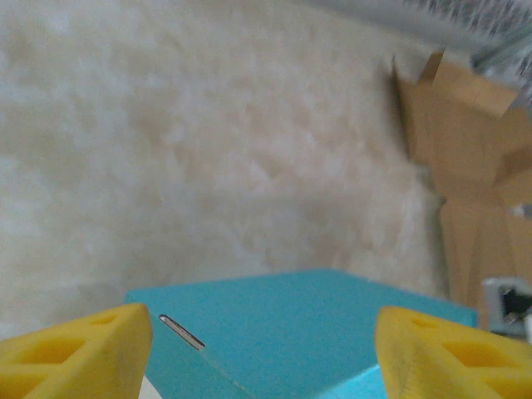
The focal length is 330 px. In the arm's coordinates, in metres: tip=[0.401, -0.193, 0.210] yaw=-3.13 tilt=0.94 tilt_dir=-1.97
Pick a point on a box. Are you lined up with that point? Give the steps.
Box: pixel (291, 332)
Where the gripper would land, going straight down: (182, 325)
Error right in the image ≈ 0.051 m
Error up in the image ≈ -0.004 m
Image right, in the arm's axes = (cos(yaw), sin(yaw)) = (cos(-3.13), sin(-3.13)) = (-1.000, -0.012)
Image up, in the arm's axes = (-sin(yaw), cos(yaw)) = (0.012, -1.000)
Move = error right * image right + error up * image up = 0.051 * (-1.000, -0.012) + (-0.004) * (0.012, -1.000) = (-0.051, 0.003) m
New position = tip + move = (0.401, -0.193) + (-0.051, 0.003) = (0.350, -0.190) m
Distance to move = sqrt((-0.051)^2 + 0.003^2) = 0.051 m
Lined up (within 0.02 m)? 0.051 >= 0.02, so no
